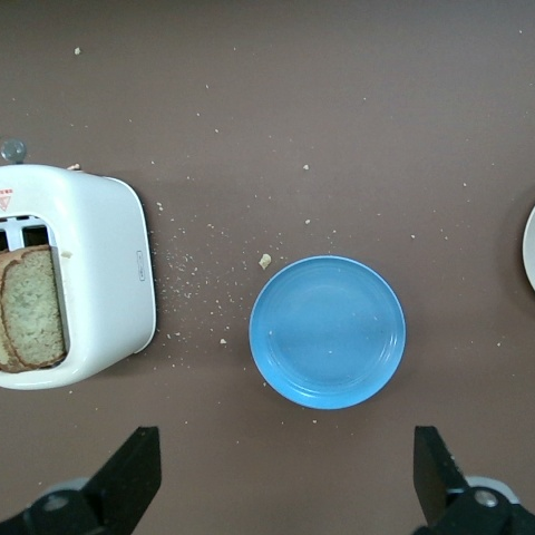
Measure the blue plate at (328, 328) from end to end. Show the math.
True size ≈ 19.7 cm
Endpoints: (250, 332), (405, 332)
Size in the image = 405 − 250 = 155 px
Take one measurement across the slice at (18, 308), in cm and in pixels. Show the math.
True size ≈ 10.3 cm
Endpoints: (10, 252), (28, 369)
Size in the image = √((28 − 10)² + (369 − 252)²) = 118 px
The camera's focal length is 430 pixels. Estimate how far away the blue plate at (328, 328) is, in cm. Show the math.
Distance from the camera = focal length × true size ÷ size in the image = 430 × 19.7 ÷ 155 = 54.7 cm
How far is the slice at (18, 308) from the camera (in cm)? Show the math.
Distance from the camera = focal length × true size ÷ size in the image = 430 × 10.3 ÷ 118 = 37.5 cm
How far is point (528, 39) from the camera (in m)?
0.532
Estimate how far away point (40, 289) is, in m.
0.397
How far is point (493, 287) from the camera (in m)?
0.557
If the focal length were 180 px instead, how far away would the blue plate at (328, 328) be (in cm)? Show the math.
Distance from the camera = focal length × true size ÷ size in the image = 180 × 19.7 ÷ 155 = 22.9 cm
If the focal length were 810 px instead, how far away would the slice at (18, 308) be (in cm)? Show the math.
Distance from the camera = focal length × true size ÷ size in the image = 810 × 10.3 ÷ 118 = 70.7 cm
